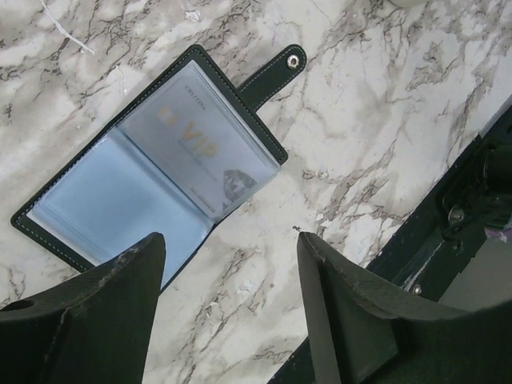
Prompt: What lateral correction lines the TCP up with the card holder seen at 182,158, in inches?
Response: Should be 1.4 in to the left.

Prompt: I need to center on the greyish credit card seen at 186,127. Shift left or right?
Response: I'd say left.

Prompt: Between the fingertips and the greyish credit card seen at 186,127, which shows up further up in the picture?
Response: The greyish credit card seen at 186,127 is further up in the picture.

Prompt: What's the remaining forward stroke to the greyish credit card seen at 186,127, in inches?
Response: 3.7 in ahead.

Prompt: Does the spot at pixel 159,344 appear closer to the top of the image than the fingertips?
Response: No.

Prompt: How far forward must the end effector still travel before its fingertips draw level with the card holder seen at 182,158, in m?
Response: 0.085 m.

